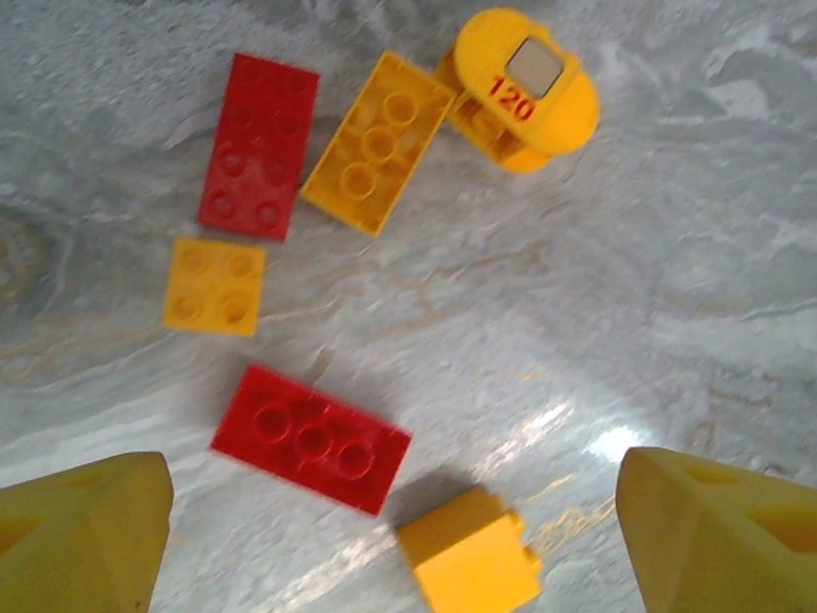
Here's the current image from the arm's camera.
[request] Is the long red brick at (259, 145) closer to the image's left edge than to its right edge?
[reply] yes
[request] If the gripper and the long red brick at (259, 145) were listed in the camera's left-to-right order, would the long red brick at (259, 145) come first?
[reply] yes
